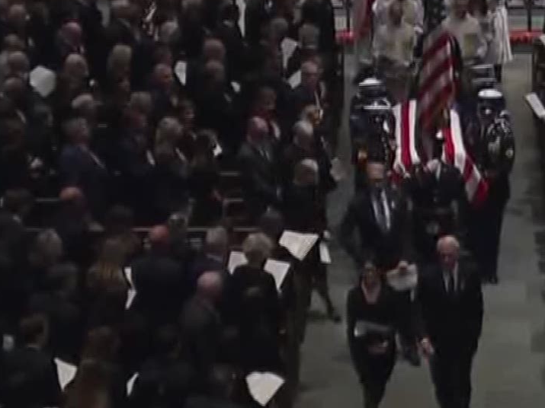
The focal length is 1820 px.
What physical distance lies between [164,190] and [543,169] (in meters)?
5.29

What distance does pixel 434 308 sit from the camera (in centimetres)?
1247

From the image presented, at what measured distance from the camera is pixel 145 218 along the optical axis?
14.2 meters

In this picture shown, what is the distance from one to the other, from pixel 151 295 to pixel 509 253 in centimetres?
533

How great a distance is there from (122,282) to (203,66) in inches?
175

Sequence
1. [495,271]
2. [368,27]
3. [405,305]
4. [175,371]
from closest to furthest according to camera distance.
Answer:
[175,371]
[405,305]
[495,271]
[368,27]

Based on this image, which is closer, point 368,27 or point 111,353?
point 111,353

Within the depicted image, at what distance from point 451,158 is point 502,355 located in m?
1.67

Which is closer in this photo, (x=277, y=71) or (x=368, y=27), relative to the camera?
(x=277, y=71)

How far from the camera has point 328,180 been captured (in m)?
14.8

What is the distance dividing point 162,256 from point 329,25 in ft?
21.9

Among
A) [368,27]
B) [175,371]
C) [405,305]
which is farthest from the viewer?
[368,27]

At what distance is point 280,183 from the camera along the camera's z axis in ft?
47.1

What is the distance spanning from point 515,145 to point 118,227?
6816 mm

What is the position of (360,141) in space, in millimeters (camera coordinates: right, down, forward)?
(777, -559, 16149)

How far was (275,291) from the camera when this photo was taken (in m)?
12.2

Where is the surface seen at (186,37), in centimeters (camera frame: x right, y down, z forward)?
(-82, -159, 1748)

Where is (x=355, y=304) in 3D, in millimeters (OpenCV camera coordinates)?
(564, 687, 12368)

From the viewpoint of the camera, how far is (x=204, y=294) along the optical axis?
11.6 metres

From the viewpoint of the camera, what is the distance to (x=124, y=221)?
1279 centimetres

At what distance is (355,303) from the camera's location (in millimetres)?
12361

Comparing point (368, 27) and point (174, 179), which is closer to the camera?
point (174, 179)

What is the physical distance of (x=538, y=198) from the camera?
701 inches
